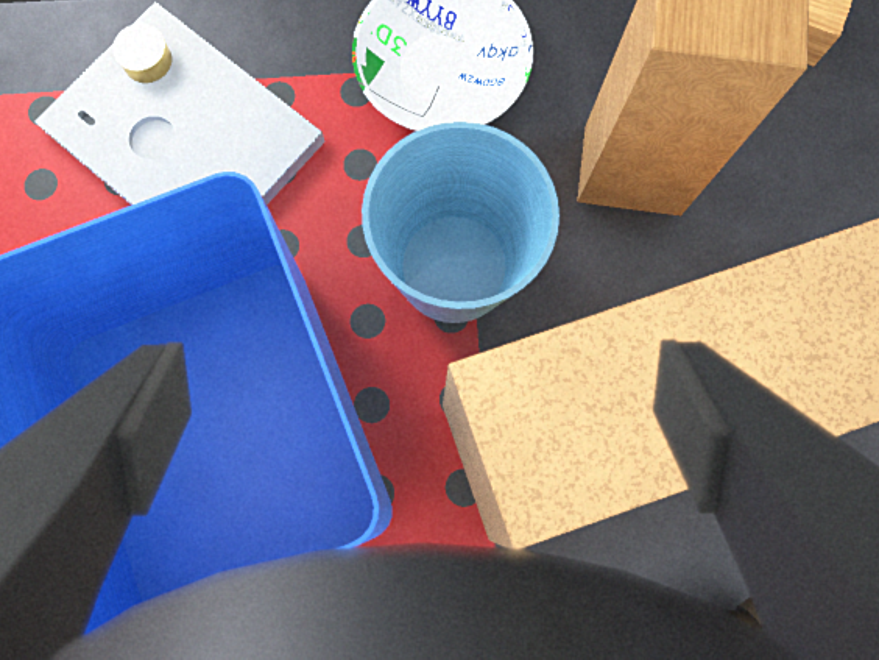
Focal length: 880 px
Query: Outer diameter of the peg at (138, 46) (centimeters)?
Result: about 2.8 cm
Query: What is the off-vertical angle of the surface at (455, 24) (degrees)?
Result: about 53°
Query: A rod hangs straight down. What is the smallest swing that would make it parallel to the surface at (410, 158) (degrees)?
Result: about 9°
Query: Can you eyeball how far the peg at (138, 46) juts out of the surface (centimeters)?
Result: about 1.5 cm
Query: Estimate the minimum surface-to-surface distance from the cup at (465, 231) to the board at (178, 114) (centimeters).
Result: about 7.0 cm
